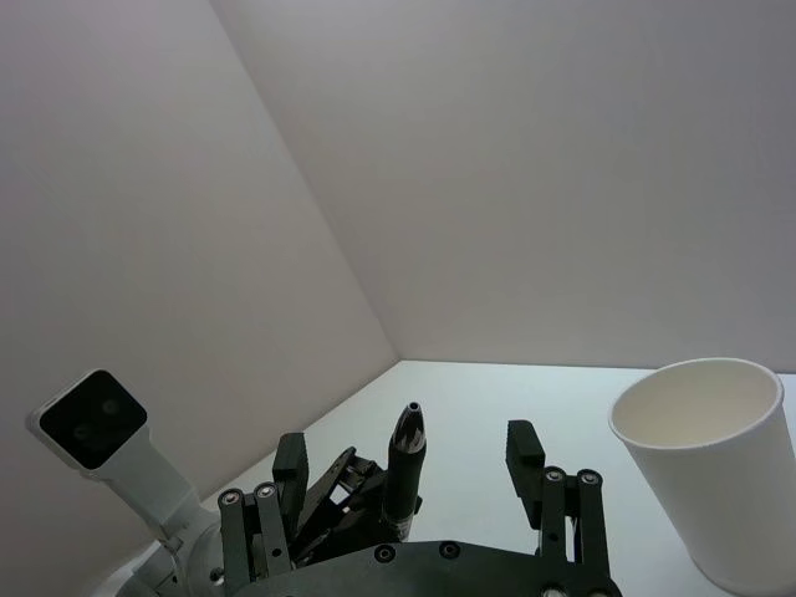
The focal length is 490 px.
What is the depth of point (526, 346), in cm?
68.4
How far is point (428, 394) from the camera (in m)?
0.758
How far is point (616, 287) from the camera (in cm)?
51.9
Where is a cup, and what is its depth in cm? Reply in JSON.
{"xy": [709, 460], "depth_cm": 23.8}
